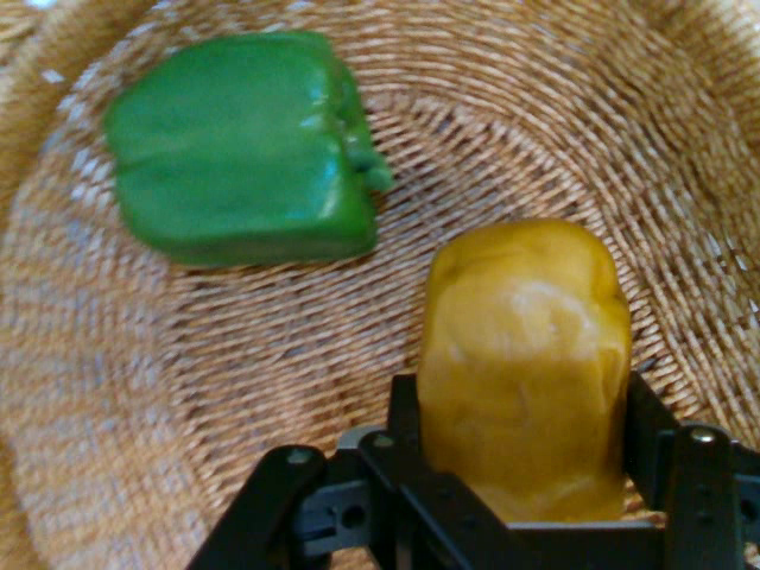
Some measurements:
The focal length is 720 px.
deeper of the green bell pepper at (244, 147) and the yellow bell pepper at (523, 334) = The green bell pepper
